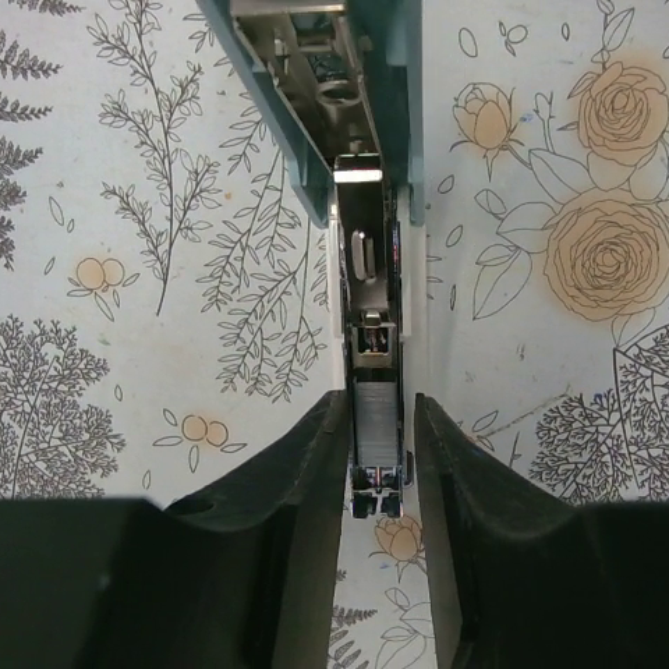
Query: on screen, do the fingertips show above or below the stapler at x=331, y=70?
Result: Below
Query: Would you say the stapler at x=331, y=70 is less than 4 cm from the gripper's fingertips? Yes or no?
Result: No
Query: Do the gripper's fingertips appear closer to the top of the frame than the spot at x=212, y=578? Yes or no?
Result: Yes
